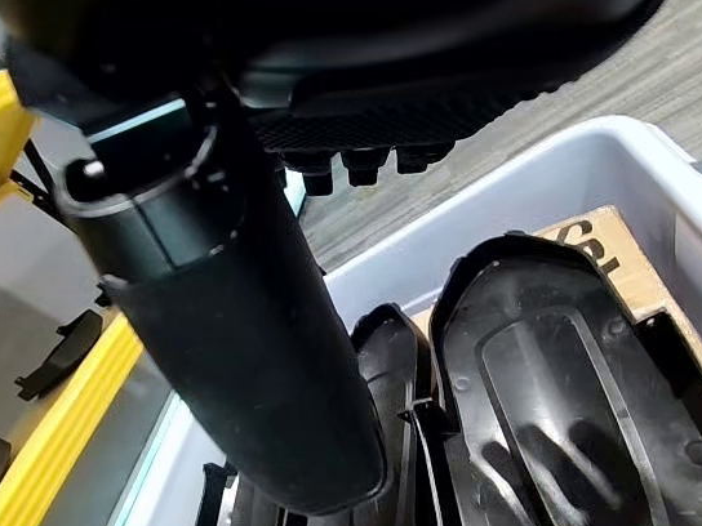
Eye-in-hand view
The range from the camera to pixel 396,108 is 67 millimeters.
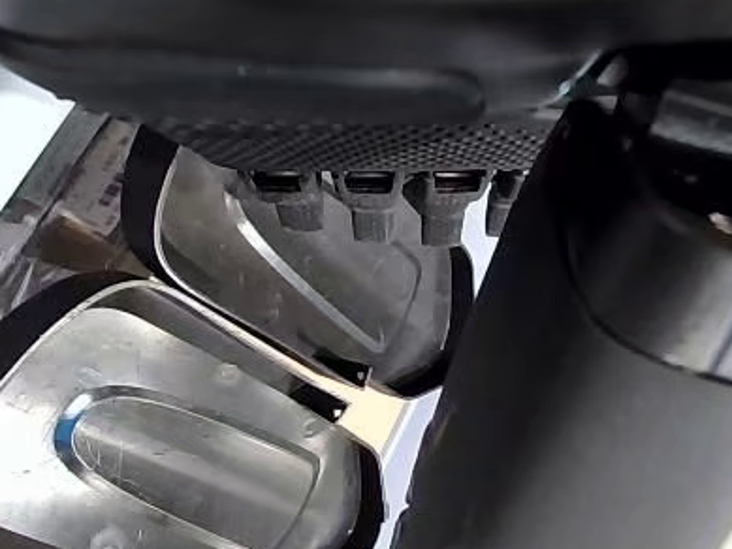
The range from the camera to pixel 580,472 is 69 millimeters.
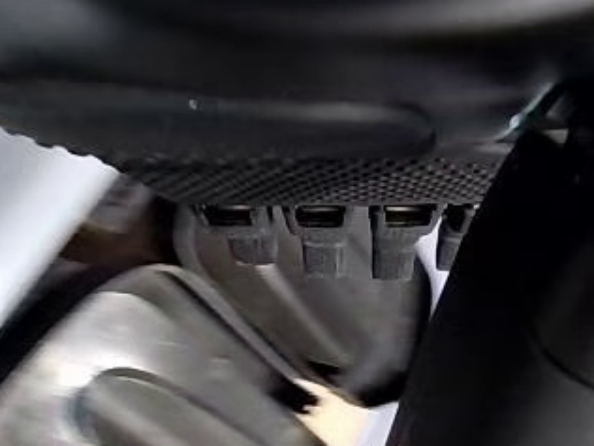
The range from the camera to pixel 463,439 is 67 millimeters.
